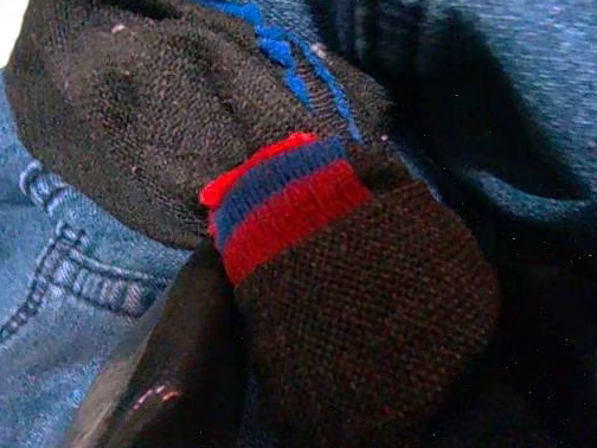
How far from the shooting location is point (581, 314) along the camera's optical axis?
63mm

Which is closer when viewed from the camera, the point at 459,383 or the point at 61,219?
the point at 459,383

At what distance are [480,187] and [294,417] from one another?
0.056 m

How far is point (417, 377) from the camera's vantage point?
62 millimetres

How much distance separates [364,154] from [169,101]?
0.039 metres

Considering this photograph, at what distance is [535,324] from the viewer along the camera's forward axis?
6.6cm

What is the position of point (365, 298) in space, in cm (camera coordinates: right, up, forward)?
(0.9, -1.0, 6.4)

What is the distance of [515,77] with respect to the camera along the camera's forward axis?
6.6 centimetres

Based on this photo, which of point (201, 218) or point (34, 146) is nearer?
point (201, 218)

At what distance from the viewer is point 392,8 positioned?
8.0 cm

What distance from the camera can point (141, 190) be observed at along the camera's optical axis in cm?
9.4

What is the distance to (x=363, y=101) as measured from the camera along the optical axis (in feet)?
0.298

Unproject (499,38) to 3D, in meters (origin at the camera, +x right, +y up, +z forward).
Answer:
(0.028, 0.026, 0.065)

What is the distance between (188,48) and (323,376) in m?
0.063

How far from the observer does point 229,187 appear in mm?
78

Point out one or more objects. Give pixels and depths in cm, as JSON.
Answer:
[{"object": "dark sock", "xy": [303, 216], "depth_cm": 6.9}, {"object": "denim", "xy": [541, 25], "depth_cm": 6.1}]

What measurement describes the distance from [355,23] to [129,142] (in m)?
0.048

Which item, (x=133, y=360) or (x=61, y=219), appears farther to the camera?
(x=61, y=219)
